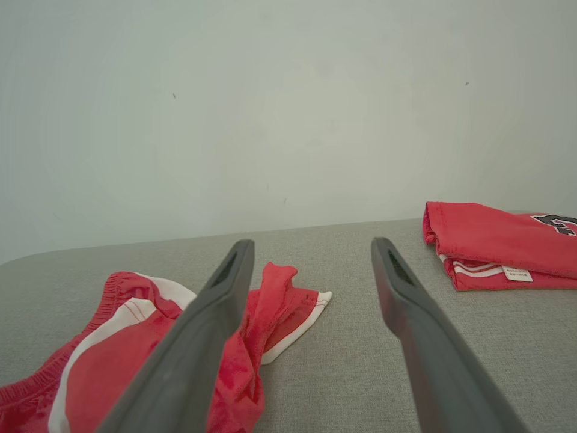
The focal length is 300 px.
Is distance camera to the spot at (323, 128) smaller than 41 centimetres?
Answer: no
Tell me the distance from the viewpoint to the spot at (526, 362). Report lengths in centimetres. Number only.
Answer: 19.5
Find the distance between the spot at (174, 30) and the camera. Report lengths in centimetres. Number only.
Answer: 59.7
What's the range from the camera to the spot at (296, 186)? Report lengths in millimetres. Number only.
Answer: 653
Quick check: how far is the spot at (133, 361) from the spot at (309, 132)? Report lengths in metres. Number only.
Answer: 0.508
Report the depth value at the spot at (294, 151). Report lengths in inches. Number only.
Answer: 24.7
